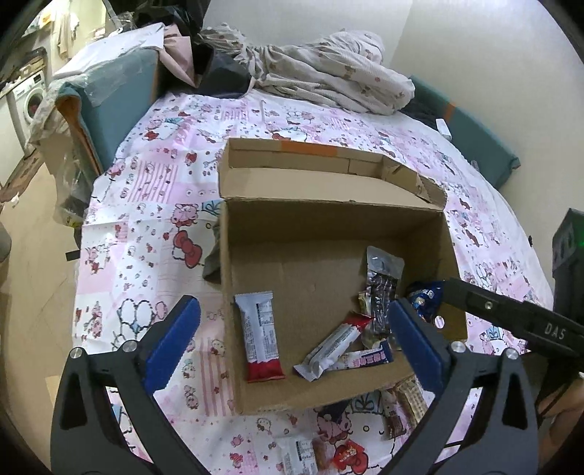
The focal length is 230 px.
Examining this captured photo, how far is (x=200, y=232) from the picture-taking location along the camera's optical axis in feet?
1.04

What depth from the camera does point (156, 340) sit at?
0.07 metres

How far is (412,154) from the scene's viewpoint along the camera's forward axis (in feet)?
2.13

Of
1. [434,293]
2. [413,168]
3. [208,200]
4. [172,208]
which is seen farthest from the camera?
[413,168]

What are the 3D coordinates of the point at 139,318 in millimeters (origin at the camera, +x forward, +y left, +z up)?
(221, 194, -106)

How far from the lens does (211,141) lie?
454mm

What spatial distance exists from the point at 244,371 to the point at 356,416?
6.16 inches

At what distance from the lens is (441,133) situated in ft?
3.08

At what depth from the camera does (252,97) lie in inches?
28.03

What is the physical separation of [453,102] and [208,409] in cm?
152.8

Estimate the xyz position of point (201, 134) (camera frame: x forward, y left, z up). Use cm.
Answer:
(45.6, 21.3, 23.2)

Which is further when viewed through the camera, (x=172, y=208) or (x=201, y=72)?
(x=201, y=72)

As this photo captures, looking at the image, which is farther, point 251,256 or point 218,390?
point 251,256

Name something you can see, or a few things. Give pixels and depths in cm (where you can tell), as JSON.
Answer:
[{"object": "crumpled blanket", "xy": [329, 76], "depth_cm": 74.7}, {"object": "white-and-red bar", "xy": [260, 340], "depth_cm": 22.8}, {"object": "small blue-and-white bar", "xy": [369, 360], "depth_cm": 22.3}, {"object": "teal headboard", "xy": [482, 139]}, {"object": "open cardboard box", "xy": [234, 292]}, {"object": "teal padded block", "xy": [110, 98]}]

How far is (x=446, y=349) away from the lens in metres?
0.06

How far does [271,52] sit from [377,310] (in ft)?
3.74

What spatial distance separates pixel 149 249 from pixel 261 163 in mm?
219

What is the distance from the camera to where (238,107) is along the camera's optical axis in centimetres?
63.5
